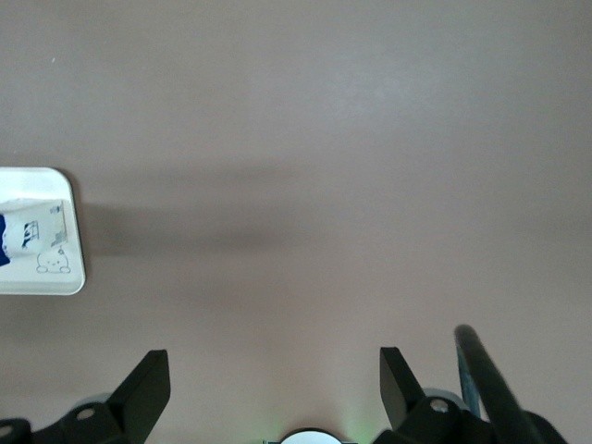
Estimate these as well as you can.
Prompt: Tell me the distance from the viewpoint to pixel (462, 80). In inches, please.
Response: Around 20 inches

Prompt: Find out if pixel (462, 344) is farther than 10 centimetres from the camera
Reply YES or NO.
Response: YES

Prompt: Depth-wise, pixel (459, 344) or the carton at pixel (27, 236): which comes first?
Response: Pixel (459, 344)

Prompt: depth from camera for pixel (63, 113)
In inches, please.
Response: Around 22 inches

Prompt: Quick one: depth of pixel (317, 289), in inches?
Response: Around 24 inches

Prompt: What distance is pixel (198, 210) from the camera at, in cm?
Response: Around 58 centimetres

